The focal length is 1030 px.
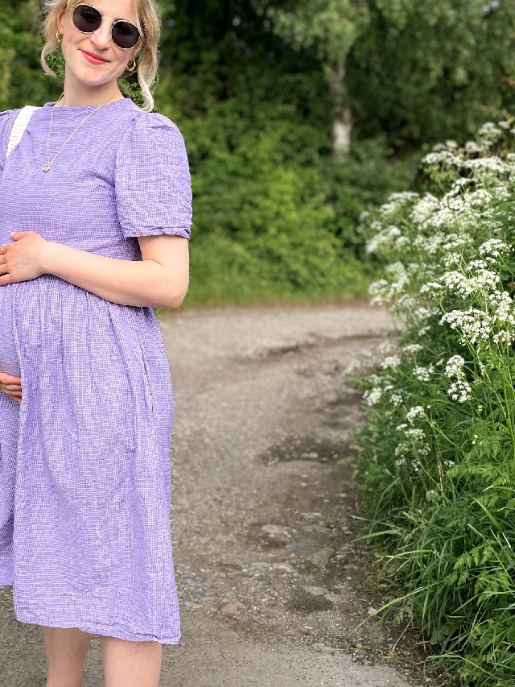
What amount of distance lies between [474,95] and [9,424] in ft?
47.0

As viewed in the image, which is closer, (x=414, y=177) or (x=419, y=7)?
(x=419, y=7)

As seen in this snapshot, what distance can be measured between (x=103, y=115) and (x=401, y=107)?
14.2m

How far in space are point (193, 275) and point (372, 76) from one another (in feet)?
17.0

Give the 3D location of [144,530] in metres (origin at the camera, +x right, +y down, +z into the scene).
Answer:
(-0.27, 0.44, 2.43)

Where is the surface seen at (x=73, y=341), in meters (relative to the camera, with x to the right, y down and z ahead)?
(-0.43, 0.00, 2.41)

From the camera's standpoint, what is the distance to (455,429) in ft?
13.3

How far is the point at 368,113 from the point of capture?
53.4ft

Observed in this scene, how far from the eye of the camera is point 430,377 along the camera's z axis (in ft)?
14.4

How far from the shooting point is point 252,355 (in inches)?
351

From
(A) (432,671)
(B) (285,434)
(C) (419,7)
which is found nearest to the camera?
(A) (432,671)

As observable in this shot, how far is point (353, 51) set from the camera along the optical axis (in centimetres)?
1466

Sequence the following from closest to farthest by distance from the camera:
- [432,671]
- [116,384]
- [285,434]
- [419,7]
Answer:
[116,384] < [432,671] < [285,434] < [419,7]

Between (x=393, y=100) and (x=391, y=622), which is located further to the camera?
(x=393, y=100)

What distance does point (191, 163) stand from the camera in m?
14.7

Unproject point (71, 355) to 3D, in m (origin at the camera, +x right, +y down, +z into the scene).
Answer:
(-0.44, 0.03, 2.41)

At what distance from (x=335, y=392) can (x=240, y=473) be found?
2.04m

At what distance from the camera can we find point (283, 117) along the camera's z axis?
49.2 feet

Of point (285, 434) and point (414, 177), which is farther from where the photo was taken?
point (414, 177)

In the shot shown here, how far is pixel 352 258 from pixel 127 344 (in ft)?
39.5

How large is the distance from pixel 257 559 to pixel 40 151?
2.41 m

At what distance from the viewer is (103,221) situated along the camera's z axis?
244cm

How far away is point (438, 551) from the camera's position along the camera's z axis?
368 centimetres
